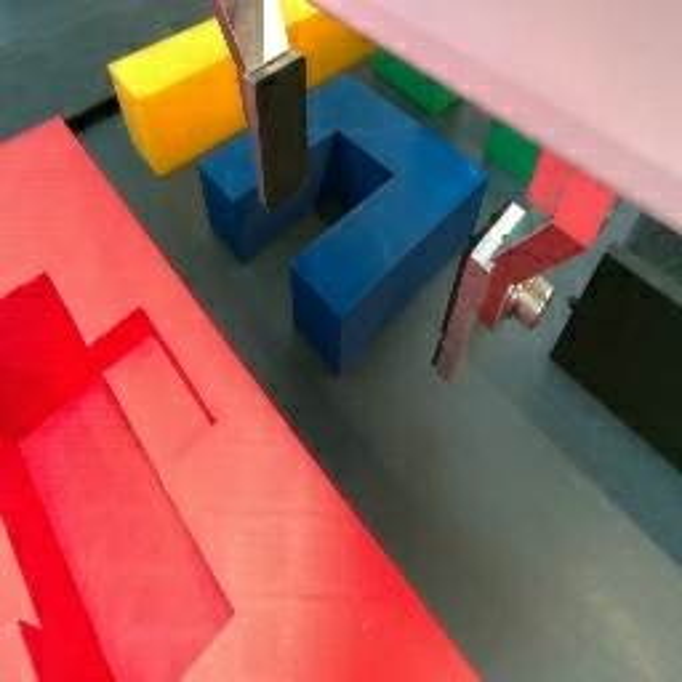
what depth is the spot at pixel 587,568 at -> 14.4cm.
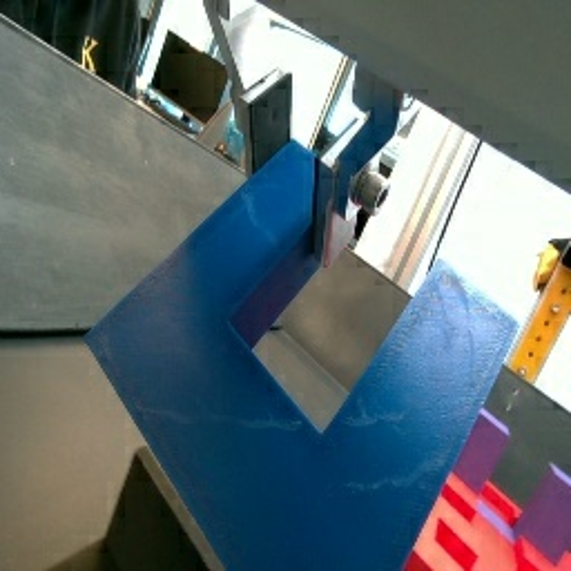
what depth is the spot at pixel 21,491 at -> 17.7cm.
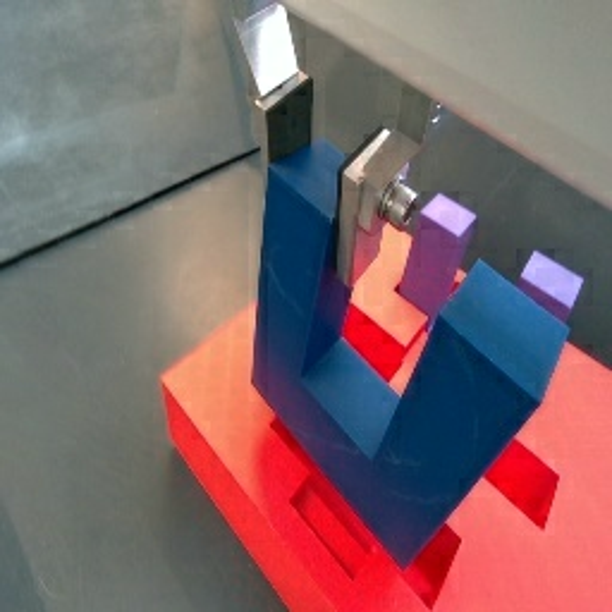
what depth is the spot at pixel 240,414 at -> 21.4cm.
